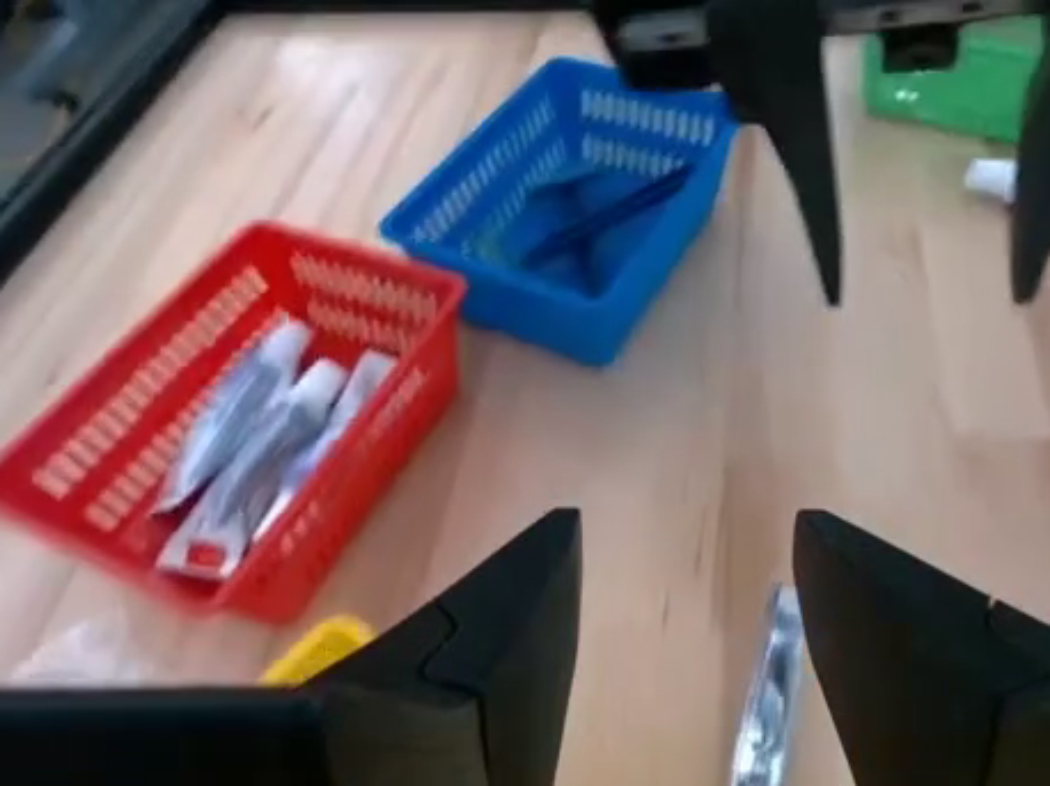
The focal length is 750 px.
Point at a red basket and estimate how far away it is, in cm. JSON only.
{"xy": [72, 482], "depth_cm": 27.2}
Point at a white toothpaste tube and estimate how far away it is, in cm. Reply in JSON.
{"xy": [264, 370], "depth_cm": 31.3}
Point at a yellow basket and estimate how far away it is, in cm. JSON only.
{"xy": [340, 633], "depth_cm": 20.7}
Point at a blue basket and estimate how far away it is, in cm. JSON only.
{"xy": [590, 134], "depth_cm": 39.8}
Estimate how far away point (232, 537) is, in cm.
26.9
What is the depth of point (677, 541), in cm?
27.9
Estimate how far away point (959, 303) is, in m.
0.342
